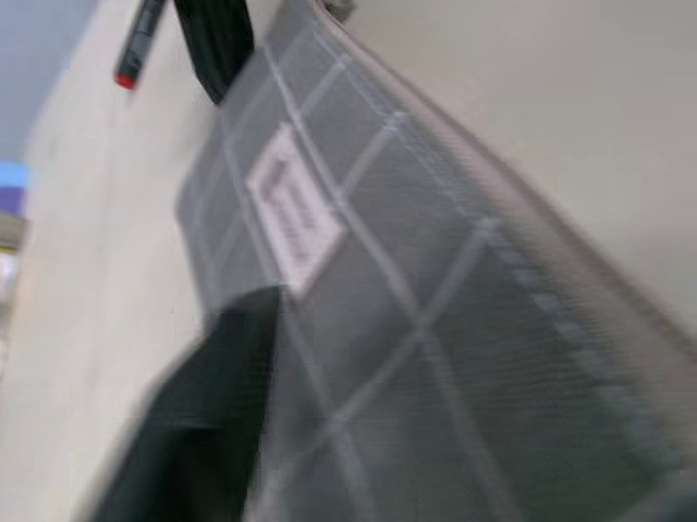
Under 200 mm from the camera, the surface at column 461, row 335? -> yes
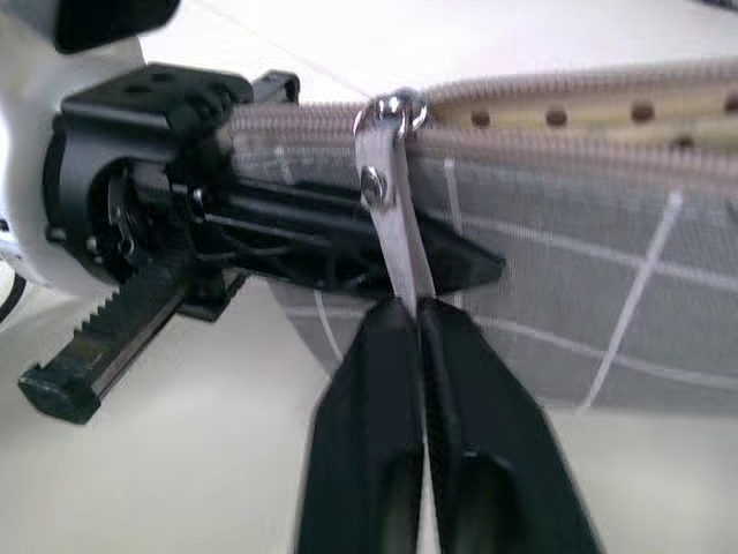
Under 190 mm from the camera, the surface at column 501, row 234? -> yes
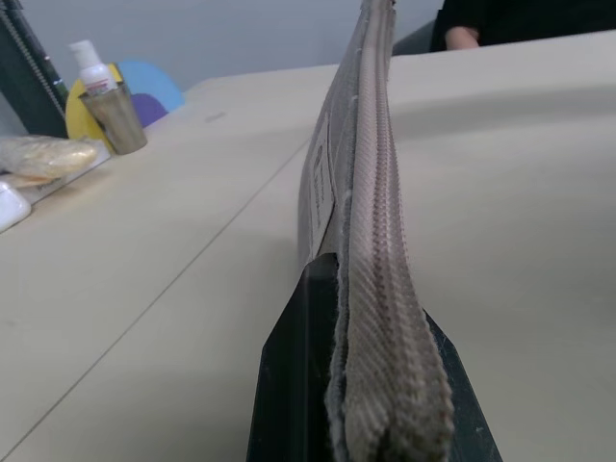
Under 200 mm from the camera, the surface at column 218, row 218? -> no
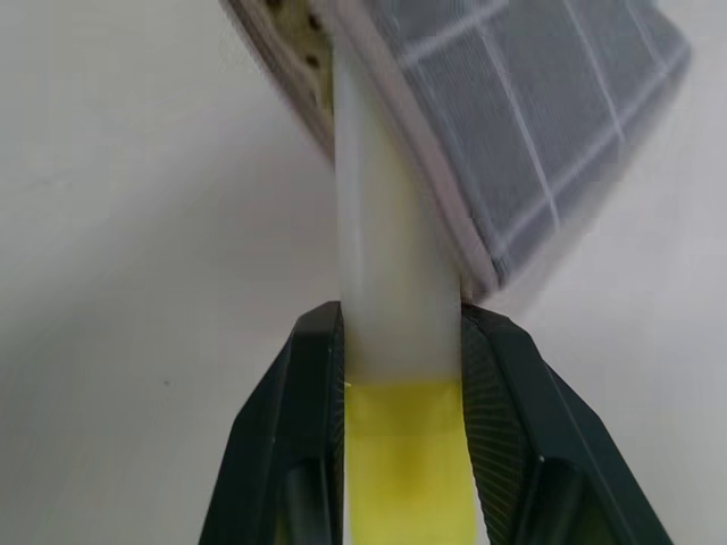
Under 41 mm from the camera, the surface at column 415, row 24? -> no
